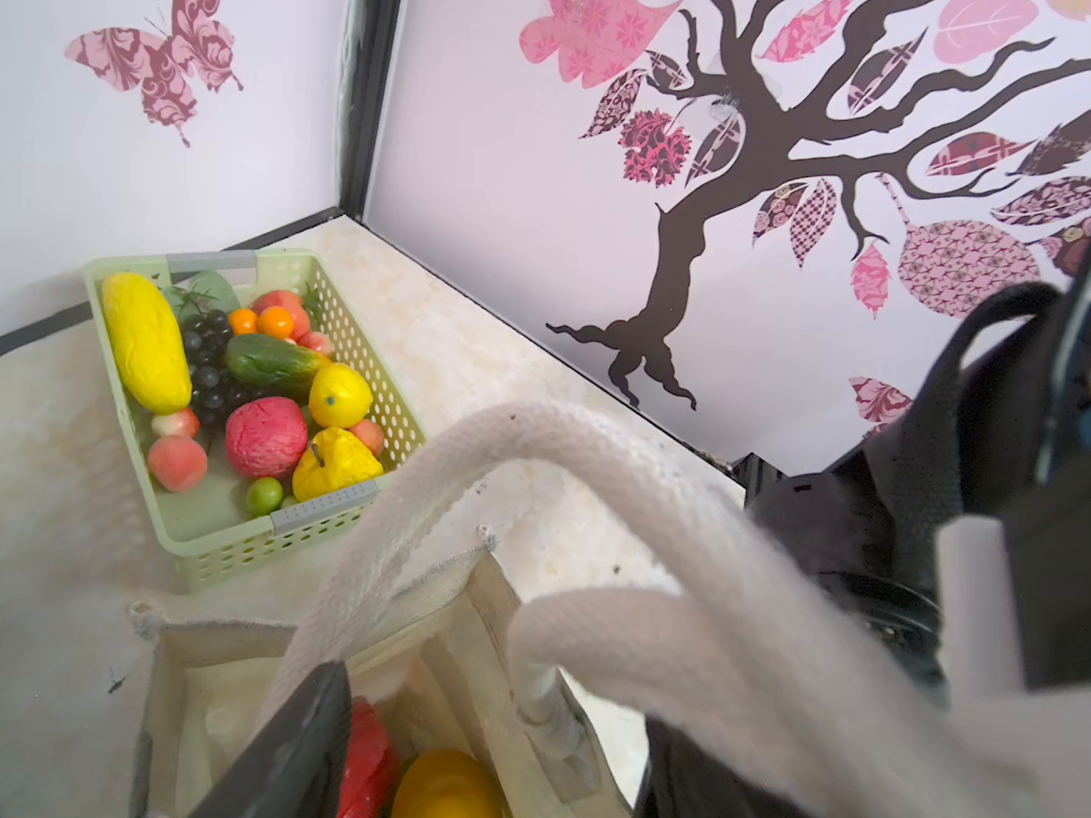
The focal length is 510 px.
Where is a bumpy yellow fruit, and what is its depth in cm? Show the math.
Pixel: (145, 336)
Edge pixels: (129, 272), (165, 414)
Size in pixels = √((165 − 129)² + (414 − 272)²) = 146 px
Real size ≈ 11.7 cm
Distance from the camera = focal length × real size / size in pixels = 510 × 11.7 / 146 = 40.9 cm
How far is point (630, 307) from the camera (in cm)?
72.0
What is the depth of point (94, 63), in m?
0.454
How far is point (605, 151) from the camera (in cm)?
63.7
